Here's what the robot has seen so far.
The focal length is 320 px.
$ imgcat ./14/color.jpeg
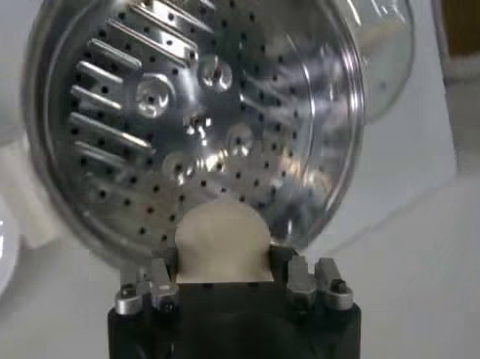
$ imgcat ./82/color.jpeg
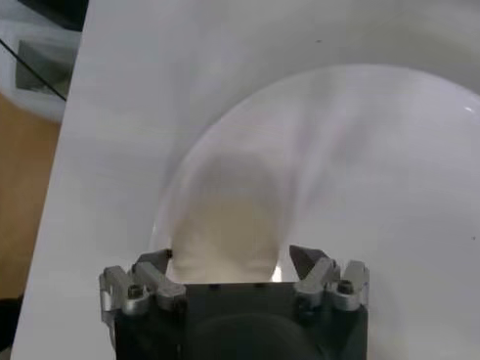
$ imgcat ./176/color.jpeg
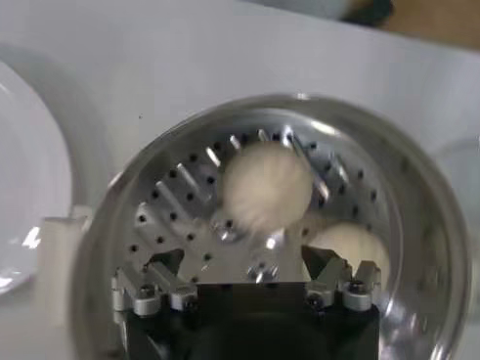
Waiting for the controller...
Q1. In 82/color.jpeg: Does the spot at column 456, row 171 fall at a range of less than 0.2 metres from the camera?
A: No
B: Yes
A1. A

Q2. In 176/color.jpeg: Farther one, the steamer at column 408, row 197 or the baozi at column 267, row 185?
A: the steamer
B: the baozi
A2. A

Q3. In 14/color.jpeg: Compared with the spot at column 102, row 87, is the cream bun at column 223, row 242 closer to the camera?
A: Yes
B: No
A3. A

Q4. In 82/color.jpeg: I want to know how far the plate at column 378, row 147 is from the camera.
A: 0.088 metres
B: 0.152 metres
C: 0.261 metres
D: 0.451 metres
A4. C

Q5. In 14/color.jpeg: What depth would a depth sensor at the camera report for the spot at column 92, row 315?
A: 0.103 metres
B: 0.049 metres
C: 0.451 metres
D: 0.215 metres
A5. C

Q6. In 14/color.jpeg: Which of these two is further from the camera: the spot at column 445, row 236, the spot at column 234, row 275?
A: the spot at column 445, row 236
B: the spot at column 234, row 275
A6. A

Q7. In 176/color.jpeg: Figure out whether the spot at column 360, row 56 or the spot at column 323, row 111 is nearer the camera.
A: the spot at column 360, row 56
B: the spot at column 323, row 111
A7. B

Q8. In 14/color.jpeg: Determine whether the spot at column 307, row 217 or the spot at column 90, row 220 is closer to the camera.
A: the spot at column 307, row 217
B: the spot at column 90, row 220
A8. B

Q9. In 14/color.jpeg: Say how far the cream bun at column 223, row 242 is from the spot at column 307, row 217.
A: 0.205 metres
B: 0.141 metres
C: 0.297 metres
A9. B

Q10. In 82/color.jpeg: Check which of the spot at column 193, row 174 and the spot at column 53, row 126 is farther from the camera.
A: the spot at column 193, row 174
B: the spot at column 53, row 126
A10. B

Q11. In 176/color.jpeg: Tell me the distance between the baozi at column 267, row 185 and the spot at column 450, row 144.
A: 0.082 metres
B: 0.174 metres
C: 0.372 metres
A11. C

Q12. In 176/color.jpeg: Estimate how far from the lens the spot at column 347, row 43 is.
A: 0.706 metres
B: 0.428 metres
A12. B

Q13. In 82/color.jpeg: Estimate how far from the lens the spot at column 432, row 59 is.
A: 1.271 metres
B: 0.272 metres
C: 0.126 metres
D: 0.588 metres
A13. B

